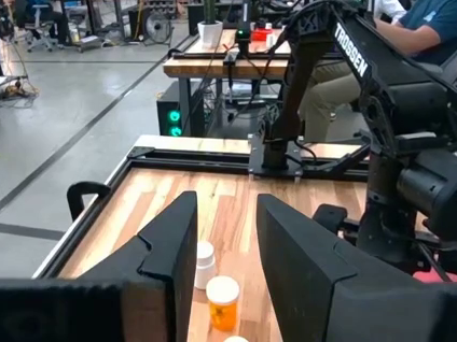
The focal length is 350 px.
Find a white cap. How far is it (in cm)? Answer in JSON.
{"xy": [222, 286], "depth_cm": 48.7}
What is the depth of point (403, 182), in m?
0.365
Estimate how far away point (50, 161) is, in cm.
278.8
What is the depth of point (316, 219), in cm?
47.5
